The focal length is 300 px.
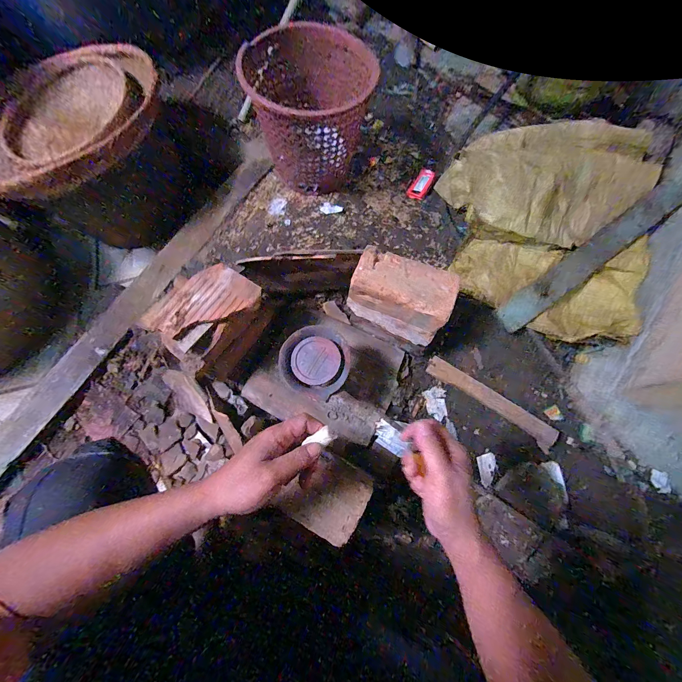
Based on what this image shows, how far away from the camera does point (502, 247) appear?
752mm

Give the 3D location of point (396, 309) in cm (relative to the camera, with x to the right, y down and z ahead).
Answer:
(10.7, -6.1, 57.9)

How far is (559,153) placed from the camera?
73.5 centimetres

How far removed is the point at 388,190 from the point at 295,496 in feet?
2.688

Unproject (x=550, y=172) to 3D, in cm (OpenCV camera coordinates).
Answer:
(50.8, -40.9, 71.8)

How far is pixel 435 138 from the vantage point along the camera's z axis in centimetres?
90.7

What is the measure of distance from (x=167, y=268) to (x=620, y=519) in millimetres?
1158

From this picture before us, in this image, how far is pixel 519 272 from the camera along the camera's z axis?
0.739 m

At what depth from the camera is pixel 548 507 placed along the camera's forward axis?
24.13 inches

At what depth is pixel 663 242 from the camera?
788 mm

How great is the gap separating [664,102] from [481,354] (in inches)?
34.07

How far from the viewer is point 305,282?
2.379 feet

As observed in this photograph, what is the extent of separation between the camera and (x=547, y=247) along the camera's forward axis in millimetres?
744

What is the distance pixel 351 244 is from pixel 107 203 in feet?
2.221

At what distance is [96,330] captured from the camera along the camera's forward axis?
2.370 ft

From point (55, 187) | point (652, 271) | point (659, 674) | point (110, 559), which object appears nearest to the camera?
point (110, 559)

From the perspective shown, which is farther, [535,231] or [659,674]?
[535,231]

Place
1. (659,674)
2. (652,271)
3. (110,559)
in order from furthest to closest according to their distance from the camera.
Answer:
(652,271) > (659,674) > (110,559)

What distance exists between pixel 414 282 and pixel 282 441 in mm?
384

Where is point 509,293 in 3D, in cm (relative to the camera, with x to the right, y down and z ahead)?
(40.7, -11.5, 71.7)

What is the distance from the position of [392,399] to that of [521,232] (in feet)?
1.659

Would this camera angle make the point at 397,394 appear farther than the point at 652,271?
No

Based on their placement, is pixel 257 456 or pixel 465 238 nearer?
pixel 257 456
